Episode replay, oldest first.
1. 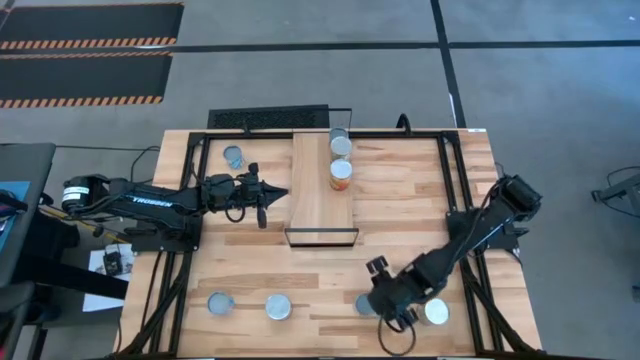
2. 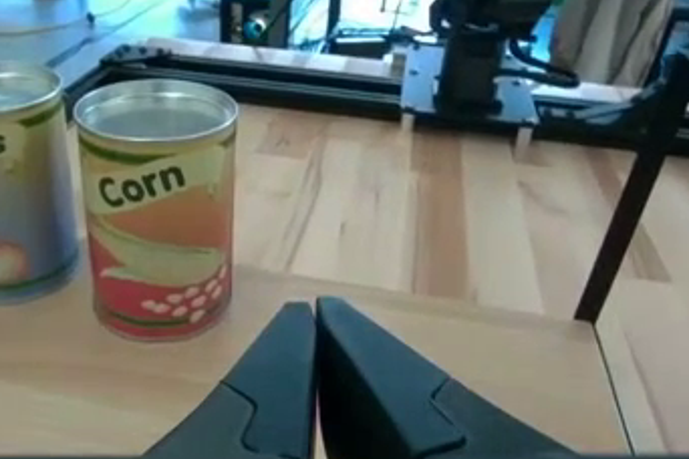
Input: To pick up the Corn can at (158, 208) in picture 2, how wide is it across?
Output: 6.1 cm.
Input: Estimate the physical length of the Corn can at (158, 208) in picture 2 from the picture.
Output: 11.7 cm.
